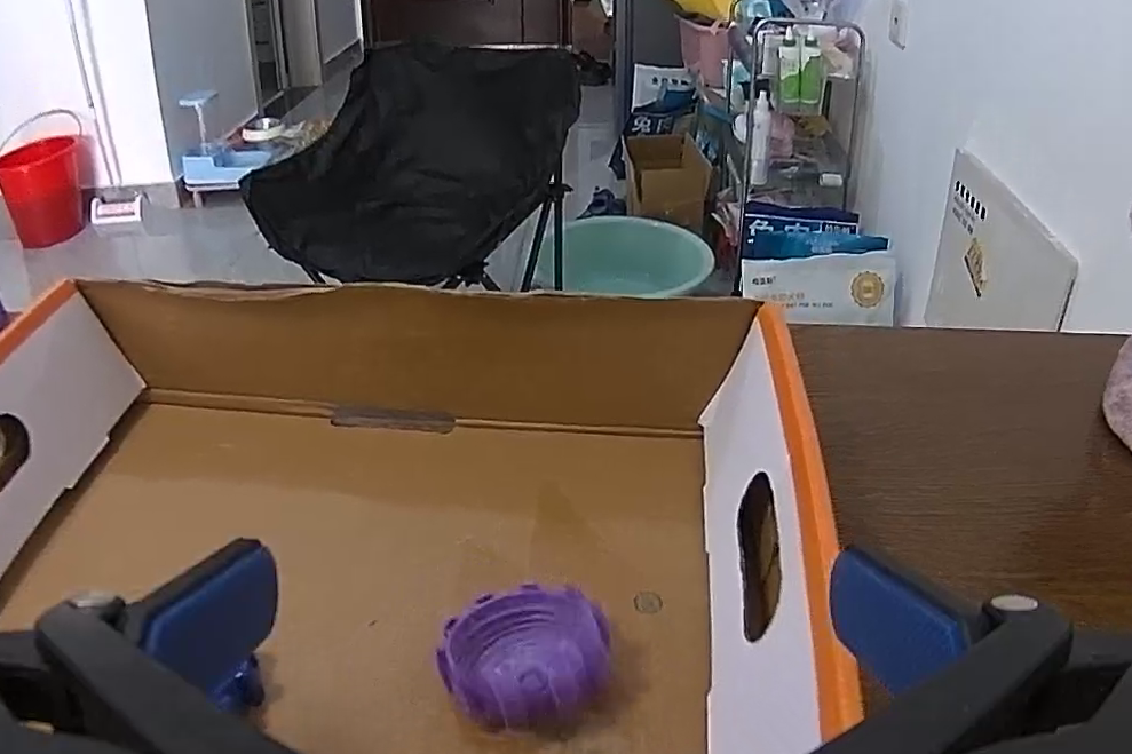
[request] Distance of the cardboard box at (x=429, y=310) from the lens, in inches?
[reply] The cardboard box at (x=429, y=310) appears at a camera distance of 13.9 inches.
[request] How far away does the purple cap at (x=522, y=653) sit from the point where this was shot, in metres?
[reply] The purple cap at (x=522, y=653) appears at a camera distance of 0.250 metres.
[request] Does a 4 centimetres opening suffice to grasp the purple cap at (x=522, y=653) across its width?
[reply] no
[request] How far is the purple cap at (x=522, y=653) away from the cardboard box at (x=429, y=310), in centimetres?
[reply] The segment joining the purple cap at (x=522, y=653) and the cardboard box at (x=429, y=310) has a length of 15.6 centimetres.
